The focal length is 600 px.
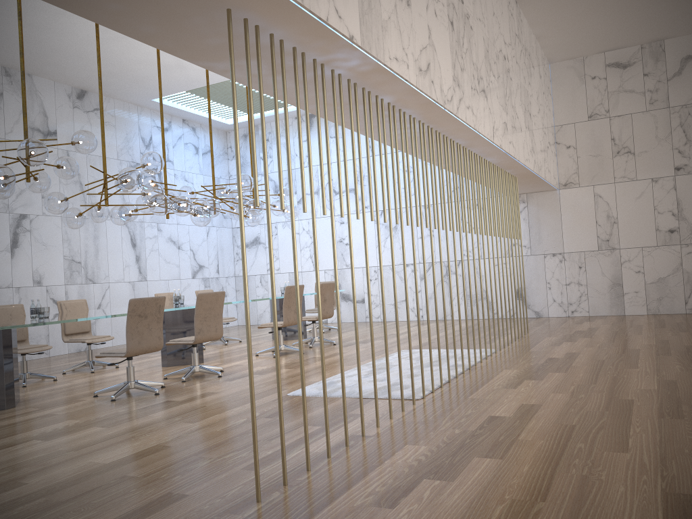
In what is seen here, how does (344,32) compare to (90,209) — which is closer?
(344,32)

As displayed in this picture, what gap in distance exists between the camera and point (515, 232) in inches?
353

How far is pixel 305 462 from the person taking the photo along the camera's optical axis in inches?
139

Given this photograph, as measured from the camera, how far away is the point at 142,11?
3079 mm

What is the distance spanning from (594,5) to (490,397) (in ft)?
23.4

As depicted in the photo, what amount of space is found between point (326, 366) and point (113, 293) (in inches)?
251

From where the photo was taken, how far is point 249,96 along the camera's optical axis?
10.2ft

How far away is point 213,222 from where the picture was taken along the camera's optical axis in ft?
48.4

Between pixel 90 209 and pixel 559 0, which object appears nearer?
pixel 90 209

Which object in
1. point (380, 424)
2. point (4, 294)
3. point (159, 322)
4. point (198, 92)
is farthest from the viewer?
point (198, 92)

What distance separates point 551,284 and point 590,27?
4.73 metres

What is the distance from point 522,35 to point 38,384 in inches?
330

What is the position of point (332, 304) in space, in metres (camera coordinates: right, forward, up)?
(-0.21, 9.77, -0.73)

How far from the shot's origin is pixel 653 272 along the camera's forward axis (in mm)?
11020

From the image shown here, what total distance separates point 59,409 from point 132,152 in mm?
8054

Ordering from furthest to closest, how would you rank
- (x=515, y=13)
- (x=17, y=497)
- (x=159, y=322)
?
(x=515, y=13), (x=159, y=322), (x=17, y=497)

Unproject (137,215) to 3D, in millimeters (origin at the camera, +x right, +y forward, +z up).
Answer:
(-2883, 8288, 612)

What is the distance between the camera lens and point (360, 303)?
1374 centimetres

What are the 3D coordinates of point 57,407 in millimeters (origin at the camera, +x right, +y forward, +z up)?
(-2775, 5770, -1422)

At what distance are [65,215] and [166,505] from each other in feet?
18.7

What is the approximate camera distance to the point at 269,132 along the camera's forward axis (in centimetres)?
1484

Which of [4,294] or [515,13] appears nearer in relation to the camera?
[515,13]

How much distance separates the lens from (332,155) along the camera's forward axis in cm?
1405
